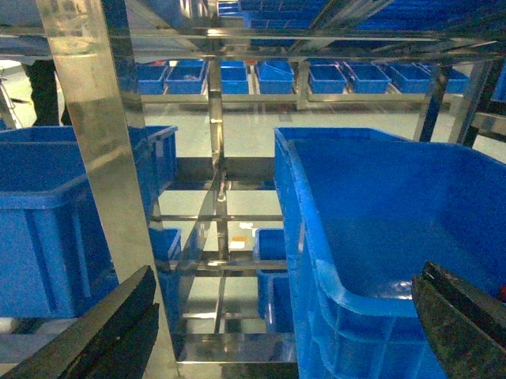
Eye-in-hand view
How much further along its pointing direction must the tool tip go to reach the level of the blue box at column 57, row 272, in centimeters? 20.9 centimeters
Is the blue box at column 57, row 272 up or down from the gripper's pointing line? down
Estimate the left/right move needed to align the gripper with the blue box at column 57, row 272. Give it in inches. left: 9.6 inches
